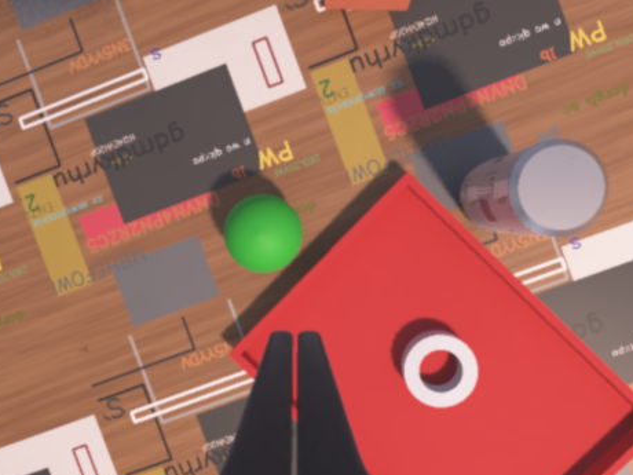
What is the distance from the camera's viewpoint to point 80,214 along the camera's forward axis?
0.47 metres

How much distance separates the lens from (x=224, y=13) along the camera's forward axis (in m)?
0.46

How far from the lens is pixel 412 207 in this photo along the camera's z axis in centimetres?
45.9

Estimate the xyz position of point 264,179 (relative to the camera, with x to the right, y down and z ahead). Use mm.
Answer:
(-40, -44, 464)

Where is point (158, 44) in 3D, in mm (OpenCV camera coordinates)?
(-121, -148, 463)

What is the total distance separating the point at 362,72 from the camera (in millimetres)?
459

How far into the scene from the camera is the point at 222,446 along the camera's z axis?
1.548ft

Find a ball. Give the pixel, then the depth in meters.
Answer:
[263,233], 0.409 meters

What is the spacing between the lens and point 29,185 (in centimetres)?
47.0

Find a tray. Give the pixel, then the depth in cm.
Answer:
[516,410], 46.1 cm

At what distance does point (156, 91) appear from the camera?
46.4cm

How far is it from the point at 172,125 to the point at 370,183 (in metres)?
0.16

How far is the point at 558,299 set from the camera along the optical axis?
0.46 m

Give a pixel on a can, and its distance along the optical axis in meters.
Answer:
[537,190], 0.326 meters
